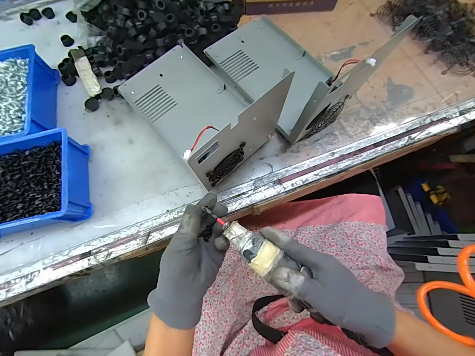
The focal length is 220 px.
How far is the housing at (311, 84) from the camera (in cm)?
37.3
